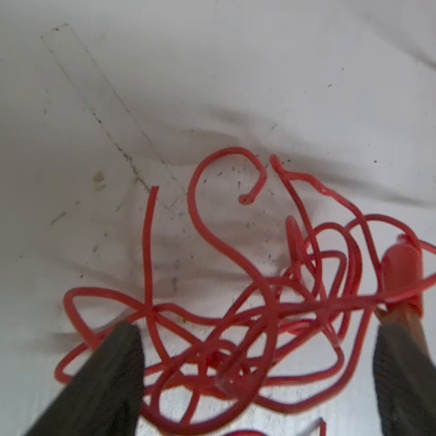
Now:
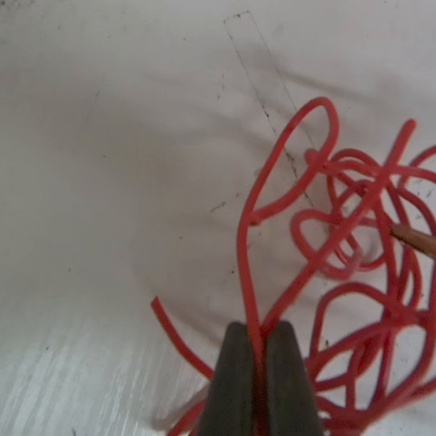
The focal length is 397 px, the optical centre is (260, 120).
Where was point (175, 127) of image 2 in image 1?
[1, 148]
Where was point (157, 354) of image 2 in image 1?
[11, 370]
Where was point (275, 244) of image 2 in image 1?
[122, 240]
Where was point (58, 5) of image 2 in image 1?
out of view
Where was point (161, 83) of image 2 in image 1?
out of view
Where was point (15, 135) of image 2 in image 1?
out of view
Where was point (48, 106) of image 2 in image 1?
out of view
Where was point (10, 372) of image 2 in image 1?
out of view
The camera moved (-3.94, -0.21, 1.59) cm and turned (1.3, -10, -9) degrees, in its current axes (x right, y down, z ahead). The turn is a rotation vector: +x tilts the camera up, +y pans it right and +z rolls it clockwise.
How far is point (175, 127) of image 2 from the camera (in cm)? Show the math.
Match in image 1: (1, 148)
Lens distortion: small
With the camera's turn undone = (1, 148) rotated by (-1.3, 10, 9) degrees = (88, 122)
Parallax in x = 88 - 175 = -87 px
Pixels from centre = 88 - 260 = -172 px
Depth = (focal length × move right - pixels from centre × move ahead) / parallax = (397 × (-3.94) - (-172) × 1.59) / (-87) = (-1564.18 - (-273.48)) / (-87) = -1290.7 / (-87) = 14.8 cm
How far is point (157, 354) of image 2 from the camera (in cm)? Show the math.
Match in image 1: (11, 370)
Lens distortion: small, but non-square pixels can throw off triangulation
Depth by eye ≈ 13.7 cm
